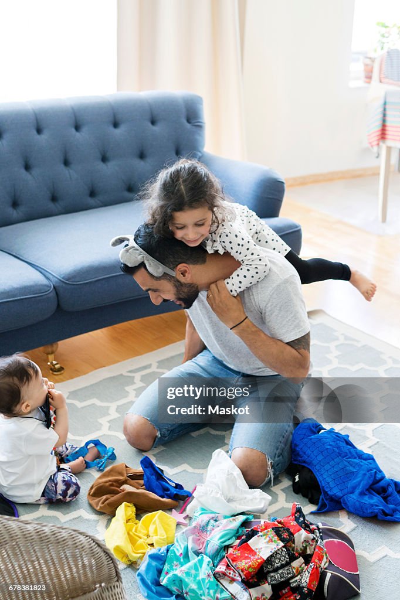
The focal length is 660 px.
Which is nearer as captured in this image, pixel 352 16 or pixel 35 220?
pixel 35 220

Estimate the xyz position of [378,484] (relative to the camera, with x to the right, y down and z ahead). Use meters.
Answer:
(0.50, 0.52, 1.85)

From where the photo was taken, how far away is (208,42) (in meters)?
4.06

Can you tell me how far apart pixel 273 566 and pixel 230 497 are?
1.00 ft

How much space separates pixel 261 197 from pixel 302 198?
6.35ft

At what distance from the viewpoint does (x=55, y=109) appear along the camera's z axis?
2.87m

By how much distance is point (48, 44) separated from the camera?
3.50m

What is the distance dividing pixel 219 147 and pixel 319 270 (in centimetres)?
228

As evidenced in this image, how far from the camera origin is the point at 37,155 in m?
2.79

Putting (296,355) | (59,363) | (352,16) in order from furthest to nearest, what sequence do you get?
(352,16) → (59,363) → (296,355)

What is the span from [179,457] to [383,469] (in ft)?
2.05

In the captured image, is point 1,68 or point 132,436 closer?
point 132,436

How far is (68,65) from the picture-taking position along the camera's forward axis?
11.8 ft

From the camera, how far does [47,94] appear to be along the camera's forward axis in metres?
3.58

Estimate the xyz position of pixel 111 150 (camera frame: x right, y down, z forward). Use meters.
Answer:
(-0.40, -0.67, 2.97)

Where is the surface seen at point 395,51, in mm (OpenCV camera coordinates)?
(1223, -1554, 4145)

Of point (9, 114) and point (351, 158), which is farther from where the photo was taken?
point (351, 158)

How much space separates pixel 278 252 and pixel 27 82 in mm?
2089

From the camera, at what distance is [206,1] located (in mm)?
3953

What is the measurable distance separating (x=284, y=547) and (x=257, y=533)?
0.08 metres

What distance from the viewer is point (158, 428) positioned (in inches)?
82.0

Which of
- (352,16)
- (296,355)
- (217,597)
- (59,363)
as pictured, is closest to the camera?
(217,597)

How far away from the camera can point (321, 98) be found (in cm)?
492
